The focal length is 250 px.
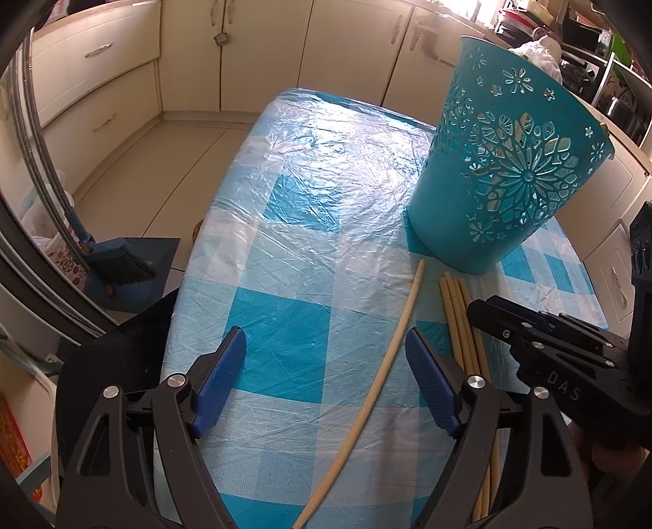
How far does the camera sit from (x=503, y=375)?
134 mm

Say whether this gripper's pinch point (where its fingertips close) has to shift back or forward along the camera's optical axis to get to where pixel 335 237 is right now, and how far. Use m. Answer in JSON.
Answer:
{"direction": "forward", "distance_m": 0.044}

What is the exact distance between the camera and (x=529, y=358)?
7.9cm

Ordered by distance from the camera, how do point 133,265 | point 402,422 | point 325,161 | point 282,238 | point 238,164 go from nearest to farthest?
point 402,422 → point 282,238 → point 238,164 → point 325,161 → point 133,265

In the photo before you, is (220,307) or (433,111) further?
(433,111)

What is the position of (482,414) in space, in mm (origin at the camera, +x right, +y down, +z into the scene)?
(47, 45, 54)

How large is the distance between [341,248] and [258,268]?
57 millimetres

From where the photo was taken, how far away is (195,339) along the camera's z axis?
11.4 cm

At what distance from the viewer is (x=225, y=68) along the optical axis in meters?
0.79

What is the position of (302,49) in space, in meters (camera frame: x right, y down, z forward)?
(-0.087, -0.859, 0.722)

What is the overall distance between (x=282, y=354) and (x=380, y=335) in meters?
0.06

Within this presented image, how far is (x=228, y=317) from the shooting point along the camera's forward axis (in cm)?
12.6

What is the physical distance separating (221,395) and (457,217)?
0.560 feet

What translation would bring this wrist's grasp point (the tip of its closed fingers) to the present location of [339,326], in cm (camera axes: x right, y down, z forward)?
(0.9, 0.0, 0.7)

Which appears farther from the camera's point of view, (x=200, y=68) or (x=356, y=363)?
(x=200, y=68)

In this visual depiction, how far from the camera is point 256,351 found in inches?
4.70

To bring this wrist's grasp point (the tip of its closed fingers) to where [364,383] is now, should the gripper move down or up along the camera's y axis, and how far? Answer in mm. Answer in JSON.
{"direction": "down", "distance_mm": 28}

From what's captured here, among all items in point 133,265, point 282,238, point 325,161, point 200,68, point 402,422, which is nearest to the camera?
point 402,422

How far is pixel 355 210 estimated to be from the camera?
0.19m

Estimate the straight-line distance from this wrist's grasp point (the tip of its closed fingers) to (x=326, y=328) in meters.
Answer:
0.005

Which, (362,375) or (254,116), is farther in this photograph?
(254,116)

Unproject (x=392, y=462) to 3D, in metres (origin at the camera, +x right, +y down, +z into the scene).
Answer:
(0.035, 0.102, 0.095)

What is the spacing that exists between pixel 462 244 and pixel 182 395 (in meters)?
0.19

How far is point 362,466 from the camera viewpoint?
9.3 cm

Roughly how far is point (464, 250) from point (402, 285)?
5.7 centimetres

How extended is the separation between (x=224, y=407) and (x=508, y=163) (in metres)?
0.20

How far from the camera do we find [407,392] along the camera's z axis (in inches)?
4.75
